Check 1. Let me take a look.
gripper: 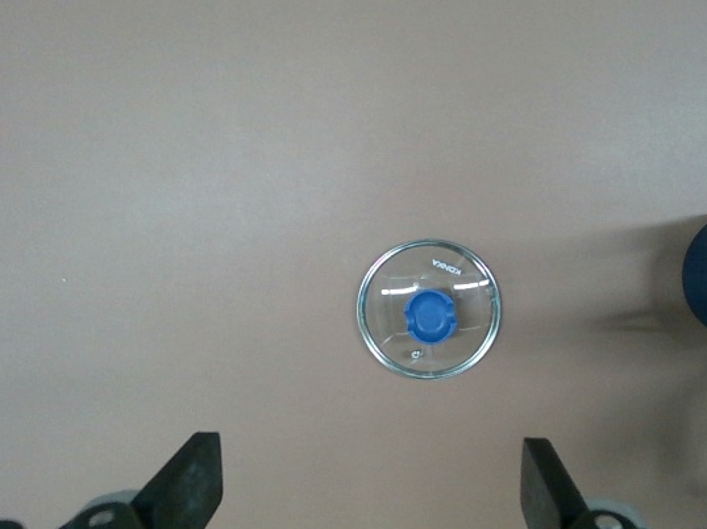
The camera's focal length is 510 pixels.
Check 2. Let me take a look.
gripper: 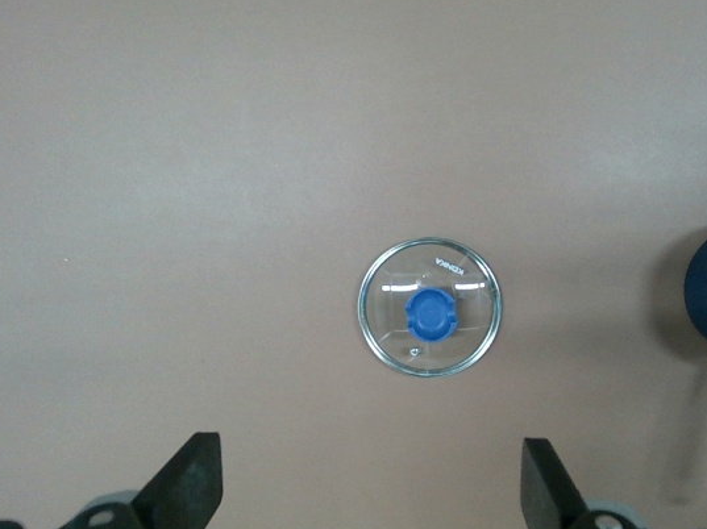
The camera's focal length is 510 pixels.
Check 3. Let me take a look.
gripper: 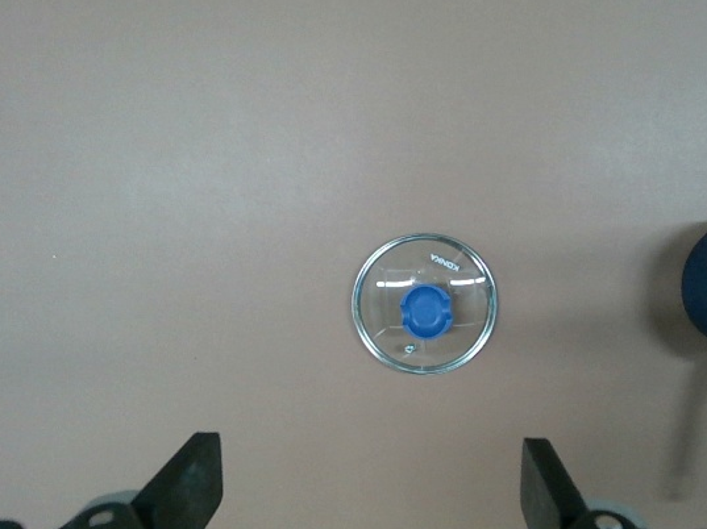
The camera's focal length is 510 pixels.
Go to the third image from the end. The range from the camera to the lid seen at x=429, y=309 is 56.9 cm.
